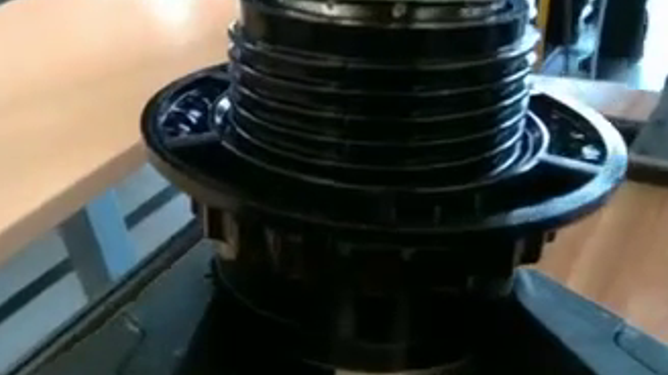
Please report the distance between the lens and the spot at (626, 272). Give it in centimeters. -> 51.5 cm
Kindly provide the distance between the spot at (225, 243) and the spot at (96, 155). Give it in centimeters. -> 58.6 cm
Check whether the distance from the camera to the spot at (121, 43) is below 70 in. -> yes
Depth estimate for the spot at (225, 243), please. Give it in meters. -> 0.079 m
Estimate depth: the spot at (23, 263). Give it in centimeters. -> 54.2 cm
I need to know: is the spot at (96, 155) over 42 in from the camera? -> no
